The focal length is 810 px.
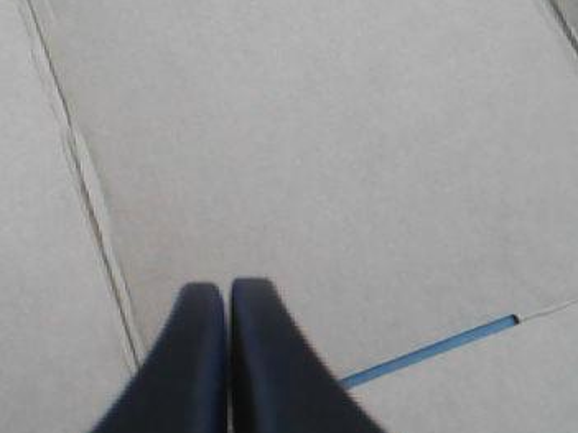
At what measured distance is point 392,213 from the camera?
0.29 m

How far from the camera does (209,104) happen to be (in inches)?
11.48

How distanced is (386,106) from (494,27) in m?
0.05

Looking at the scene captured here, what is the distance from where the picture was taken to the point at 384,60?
29.9cm

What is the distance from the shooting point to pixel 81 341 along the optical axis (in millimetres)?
264

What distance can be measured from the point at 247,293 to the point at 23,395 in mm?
175

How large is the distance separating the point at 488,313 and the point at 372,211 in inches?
1.94

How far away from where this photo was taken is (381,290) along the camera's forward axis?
11.02 inches

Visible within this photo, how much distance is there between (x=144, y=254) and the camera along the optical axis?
273 millimetres

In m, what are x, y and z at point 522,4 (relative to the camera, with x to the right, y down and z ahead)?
(0.088, -0.080, 0.310)

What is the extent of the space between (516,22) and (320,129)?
0.09 metres

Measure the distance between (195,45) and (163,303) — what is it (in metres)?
0.10

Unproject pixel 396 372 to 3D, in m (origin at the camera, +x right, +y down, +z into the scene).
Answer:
(0.034, 0.050, 0.275)

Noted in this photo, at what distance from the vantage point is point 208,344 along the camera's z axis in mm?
97

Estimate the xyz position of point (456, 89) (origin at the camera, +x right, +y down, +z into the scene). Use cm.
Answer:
(6.0, -4.6, 29.8)

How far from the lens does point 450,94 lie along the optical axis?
29.7cm

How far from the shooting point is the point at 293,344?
0.10 meters
